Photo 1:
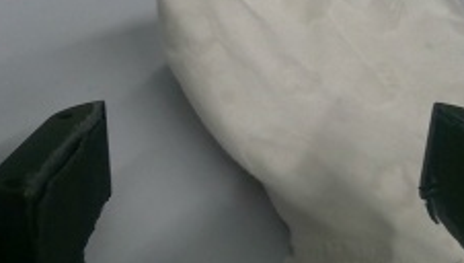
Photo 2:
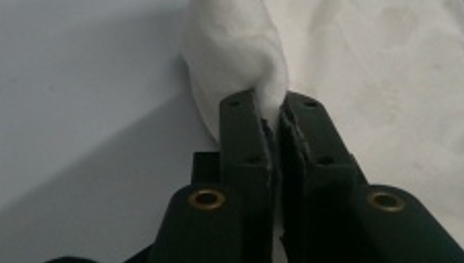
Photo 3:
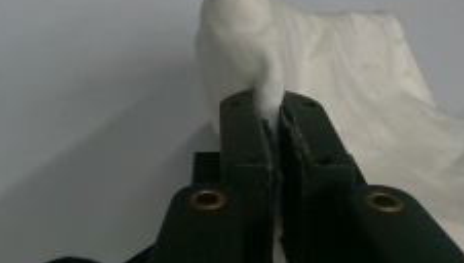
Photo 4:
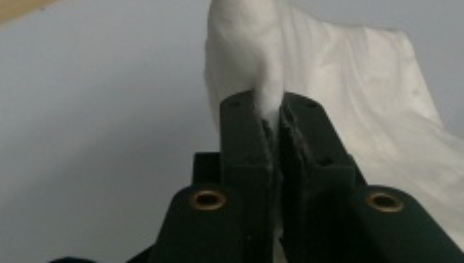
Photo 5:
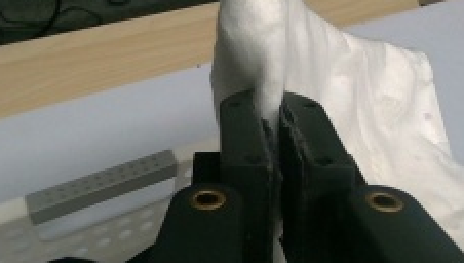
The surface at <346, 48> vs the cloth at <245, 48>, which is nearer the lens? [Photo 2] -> The nearer one is the cloth at <245, 48>.
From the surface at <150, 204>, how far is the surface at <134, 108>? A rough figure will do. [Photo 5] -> Best guess: 114 millimetres.
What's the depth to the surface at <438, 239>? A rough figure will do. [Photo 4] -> The depth is 63 millimetres.
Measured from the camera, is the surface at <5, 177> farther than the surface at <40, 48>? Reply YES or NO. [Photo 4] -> NO
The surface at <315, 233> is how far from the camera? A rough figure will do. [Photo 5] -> About 80 millimetres.
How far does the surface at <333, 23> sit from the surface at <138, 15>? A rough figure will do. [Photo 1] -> Looks like 68 millimetres.
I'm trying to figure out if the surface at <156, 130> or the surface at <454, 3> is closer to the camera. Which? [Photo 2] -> The surface at <156, 130> is closer.
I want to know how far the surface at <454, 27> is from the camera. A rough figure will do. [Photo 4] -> 387 millimetres or so.
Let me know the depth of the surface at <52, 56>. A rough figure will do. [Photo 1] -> The camera is 129 millimetres from the surface at <52, 56>.
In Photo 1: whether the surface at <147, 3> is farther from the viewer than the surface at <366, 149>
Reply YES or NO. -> YES
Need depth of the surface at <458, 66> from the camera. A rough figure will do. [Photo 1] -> I'd estimate 168 millimetres.
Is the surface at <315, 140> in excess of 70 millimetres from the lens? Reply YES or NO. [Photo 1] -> YES
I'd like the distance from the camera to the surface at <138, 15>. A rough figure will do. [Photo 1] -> Roughly 148 millimetres from the viewpoint.
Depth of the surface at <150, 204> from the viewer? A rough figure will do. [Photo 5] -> It's roughly 272 millimetres from the lens.
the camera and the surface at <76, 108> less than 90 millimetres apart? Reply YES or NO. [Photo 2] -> NO
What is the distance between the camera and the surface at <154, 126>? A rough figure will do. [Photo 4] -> Close to 265 millimetres.
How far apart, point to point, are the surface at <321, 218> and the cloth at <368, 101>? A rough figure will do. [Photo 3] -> About 125 millimetres.
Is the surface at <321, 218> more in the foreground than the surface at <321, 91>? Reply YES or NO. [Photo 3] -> YES
